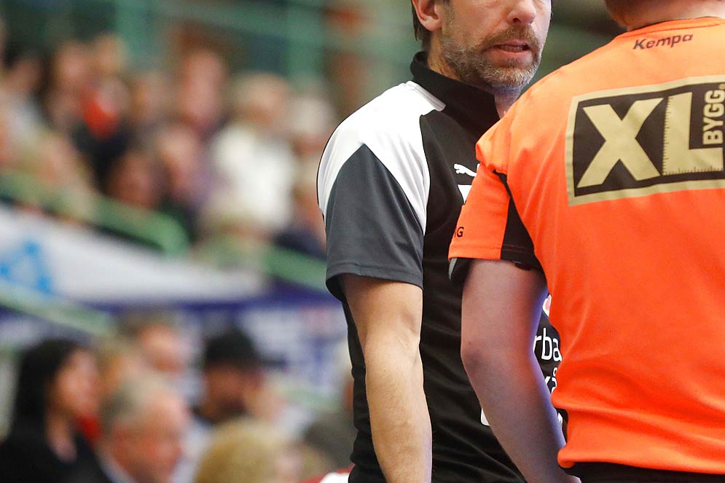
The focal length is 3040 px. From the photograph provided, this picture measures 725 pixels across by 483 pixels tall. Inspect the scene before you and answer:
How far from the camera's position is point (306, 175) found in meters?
21.3

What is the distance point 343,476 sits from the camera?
7.94m

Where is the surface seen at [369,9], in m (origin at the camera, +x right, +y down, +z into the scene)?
(0.05, -1.80, 23.59)

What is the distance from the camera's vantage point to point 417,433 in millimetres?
5191

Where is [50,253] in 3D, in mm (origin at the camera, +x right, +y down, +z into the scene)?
(-1757, 65, 17145)

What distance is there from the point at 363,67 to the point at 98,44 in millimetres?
2832

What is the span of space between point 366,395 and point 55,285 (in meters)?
11.6

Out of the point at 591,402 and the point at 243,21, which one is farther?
the point at 243,21

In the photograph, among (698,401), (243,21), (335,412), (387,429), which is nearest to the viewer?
(698,401)

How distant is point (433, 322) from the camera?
5.69m

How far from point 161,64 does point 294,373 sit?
5.17 m

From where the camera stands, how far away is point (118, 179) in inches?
760

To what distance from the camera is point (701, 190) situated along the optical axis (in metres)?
4.36

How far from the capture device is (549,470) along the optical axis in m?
5.03

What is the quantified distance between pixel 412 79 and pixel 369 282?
2.87ft

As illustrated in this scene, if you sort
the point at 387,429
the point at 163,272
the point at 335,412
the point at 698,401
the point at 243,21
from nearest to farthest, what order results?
the point at 698,401 → the point at 387,429 → the point at 335,412 → the point at 163,272 → the point at 243,21

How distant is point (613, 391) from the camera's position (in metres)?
4.50

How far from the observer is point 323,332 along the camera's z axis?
16756mm

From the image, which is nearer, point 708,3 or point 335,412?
point 708,3

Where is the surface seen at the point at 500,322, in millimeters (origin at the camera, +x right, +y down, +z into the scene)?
(221, 130, 4876)

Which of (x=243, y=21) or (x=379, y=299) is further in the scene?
(x=243, y=21)

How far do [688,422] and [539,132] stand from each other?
59 centimetres

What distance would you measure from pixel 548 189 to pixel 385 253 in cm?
81
